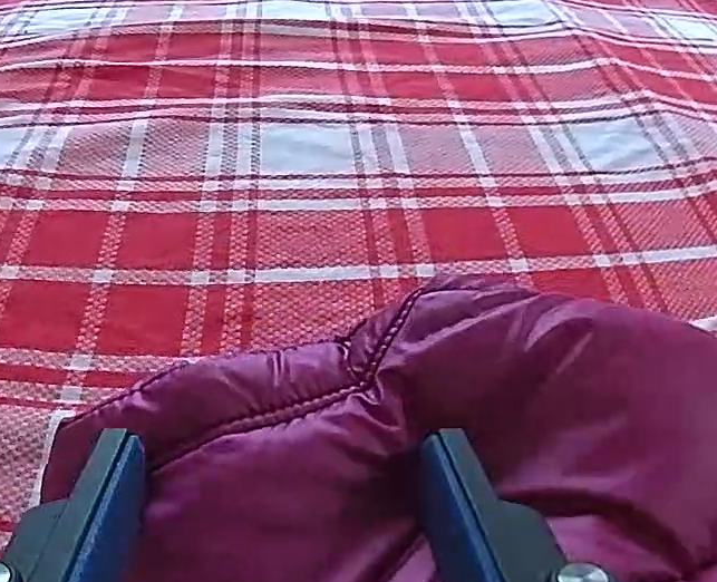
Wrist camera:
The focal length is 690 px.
### Checking: how far is the spot at pixel (176, 491) from the spot at pixel (135, 365) (cm)? Answer in JSON.
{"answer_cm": 11.5}

### Along the viewing direction, how far away is the spot at pixel (629, 292) (cm)? Answer in JSON.
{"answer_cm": 27.0}

### Which is further off, the spot at pixel (105, 574) or the spot at pixel (135, 365)? Answer in JSON.
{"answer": "spot at pixel (135, 365)"}

